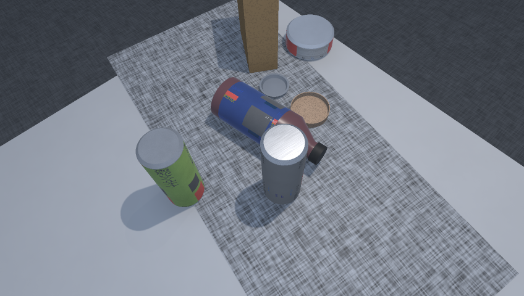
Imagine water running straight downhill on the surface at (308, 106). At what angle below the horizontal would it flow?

0°

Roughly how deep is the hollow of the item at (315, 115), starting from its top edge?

1.0cm

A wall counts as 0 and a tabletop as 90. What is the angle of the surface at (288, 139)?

90°

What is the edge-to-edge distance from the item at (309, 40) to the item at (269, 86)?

5.2cm

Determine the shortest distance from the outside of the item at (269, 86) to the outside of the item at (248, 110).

2.8cm

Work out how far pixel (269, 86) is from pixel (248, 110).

11.5cm

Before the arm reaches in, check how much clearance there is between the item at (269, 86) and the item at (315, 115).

2.0cm

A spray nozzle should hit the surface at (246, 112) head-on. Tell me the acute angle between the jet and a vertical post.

32°

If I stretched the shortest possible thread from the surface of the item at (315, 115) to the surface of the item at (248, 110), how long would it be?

1.5cm

